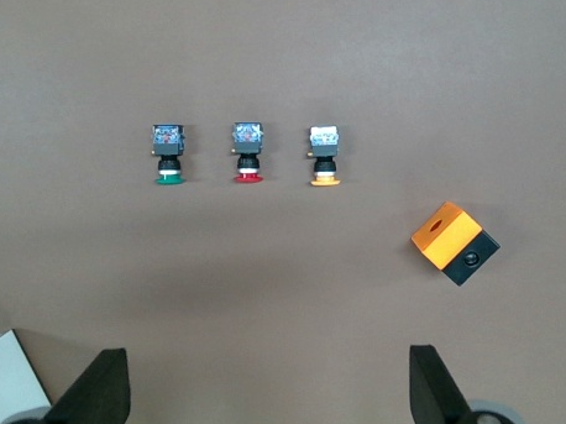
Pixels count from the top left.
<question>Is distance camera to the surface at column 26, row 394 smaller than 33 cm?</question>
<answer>no</answer>
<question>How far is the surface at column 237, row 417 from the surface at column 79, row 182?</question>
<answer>40.9 cm</answer>
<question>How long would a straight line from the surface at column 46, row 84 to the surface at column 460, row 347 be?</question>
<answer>68.1 cm</answer>
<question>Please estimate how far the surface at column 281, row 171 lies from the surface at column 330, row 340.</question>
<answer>25.2 cm</answer>
